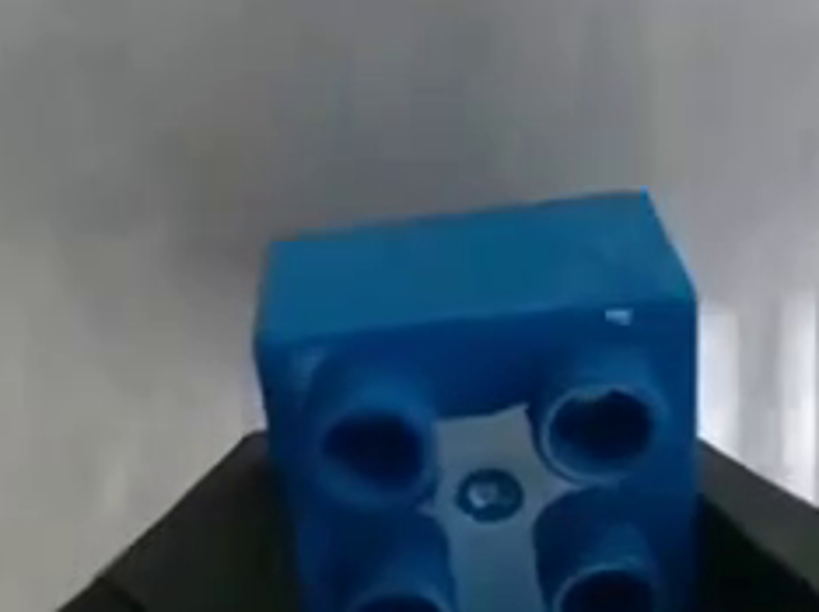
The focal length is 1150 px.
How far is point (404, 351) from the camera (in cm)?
8.2
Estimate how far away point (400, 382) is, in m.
0.08
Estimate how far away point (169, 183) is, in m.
0.12
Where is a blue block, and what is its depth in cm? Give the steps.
Position in the image: (474, 340)
Endpoints: (274, 457), (695, 411)
Size in the image = √((695 − 274)² + (457 − 411)²) = 424 px
Physical size ≈ 3.1 cm
Distance from the camera = focal length × physical size ÷ size in the image = 1150 × 3.1 ÷ 424 = 8.4 cm
